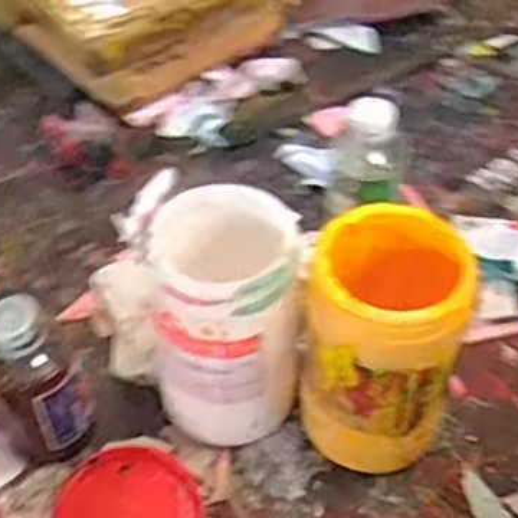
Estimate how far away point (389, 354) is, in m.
0.505
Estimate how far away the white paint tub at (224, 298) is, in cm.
56.1
